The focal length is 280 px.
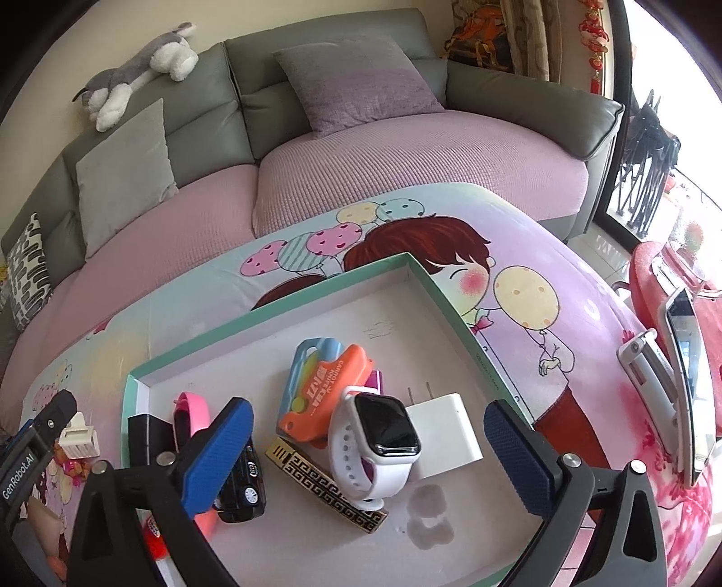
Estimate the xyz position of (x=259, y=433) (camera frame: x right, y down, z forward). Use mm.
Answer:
(-76, 82, 177)

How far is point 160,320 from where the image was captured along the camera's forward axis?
0.272 m

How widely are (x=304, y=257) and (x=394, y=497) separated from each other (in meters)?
0.239

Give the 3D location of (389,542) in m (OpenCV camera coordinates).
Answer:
(0.014, 0.131, 0.124)

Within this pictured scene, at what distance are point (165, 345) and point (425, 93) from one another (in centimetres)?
88.7

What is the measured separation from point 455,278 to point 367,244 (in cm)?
9.7

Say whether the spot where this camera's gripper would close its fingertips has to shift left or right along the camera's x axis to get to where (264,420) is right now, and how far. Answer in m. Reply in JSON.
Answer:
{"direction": "left", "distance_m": 0.075}

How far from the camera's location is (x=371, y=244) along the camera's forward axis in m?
0.274

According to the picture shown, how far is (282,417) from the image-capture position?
0.162m

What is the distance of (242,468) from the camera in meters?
0.139

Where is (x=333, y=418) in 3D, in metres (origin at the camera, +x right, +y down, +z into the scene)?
(-0.017, 0.051, 0.135)

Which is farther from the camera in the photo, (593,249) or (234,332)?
(593,249)

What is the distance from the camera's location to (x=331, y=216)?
33.2 cm

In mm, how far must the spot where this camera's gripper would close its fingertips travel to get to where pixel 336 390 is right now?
33

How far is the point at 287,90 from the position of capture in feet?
2.016

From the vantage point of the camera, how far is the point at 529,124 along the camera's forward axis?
523 millimetres

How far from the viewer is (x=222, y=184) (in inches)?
22.40

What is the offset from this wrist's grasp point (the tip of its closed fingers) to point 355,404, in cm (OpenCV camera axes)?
(-0.6, 0.4, -0.2)

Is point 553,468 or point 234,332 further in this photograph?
point 234,332

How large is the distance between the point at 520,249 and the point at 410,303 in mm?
130

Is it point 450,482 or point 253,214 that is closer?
point 450,482

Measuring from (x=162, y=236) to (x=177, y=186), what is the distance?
0.358 meters

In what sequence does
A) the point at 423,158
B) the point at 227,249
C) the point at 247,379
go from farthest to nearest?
the point at 423,158 → the point at 227,249 → the point at 247,379

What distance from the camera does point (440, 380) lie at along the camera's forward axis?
0.591 feet

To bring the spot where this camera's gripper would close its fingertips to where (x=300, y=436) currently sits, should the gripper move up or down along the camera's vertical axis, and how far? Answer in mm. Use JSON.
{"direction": "down", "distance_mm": 32}

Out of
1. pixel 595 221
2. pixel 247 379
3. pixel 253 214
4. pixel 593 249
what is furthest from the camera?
pixel 595 221

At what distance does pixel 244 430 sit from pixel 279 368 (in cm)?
11.0
